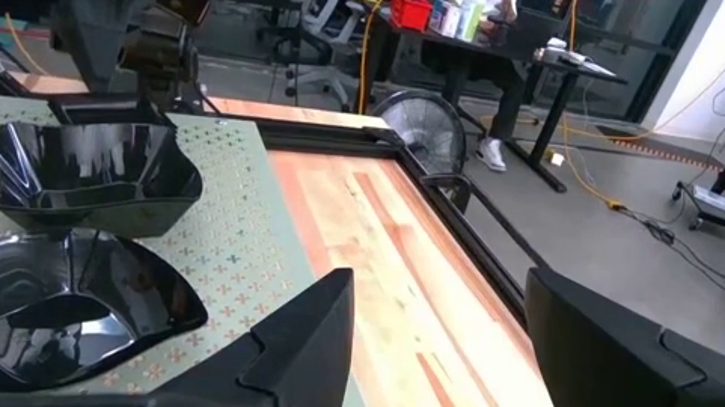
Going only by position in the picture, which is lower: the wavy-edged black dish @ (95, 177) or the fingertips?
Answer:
In the picture, the fingertips appear lower than the wavy-edged black dish @ (95, 177).
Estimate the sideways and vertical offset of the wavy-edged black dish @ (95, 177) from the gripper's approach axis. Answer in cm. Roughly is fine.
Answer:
The sideways and vertical offset from the gripper's axis to the wavy-edged black dish @ (95, 177) is 19 cm to the left and 3 cm down.
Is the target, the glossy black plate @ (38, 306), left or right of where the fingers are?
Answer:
Should be left.
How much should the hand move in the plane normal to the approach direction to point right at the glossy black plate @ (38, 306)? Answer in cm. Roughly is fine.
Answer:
The sideways and vertical offset from the gripper's axis to the glossy black plate @ (38, 306) is 16 cm to the left and 5 cm down.
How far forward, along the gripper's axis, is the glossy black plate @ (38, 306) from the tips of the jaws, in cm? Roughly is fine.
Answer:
8 cm more.
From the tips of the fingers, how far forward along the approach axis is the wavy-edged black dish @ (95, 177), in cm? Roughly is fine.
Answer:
It's 17 cm.
